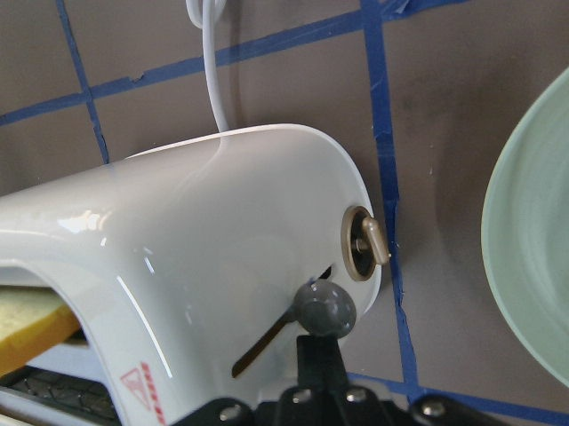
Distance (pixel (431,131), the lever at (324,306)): 4.7 inches.
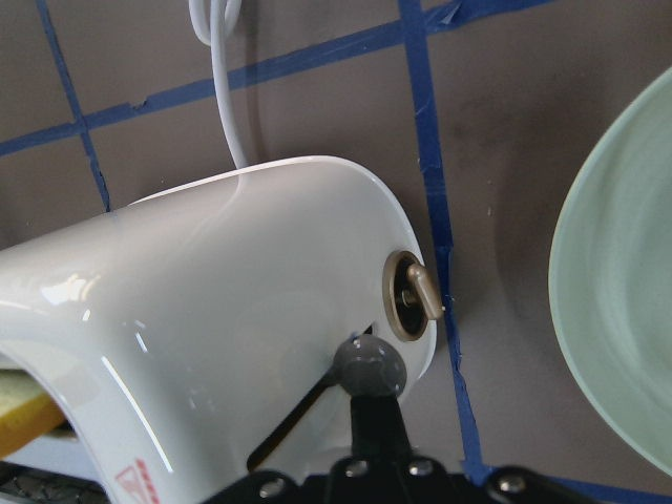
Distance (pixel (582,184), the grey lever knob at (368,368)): 4.1 inches.
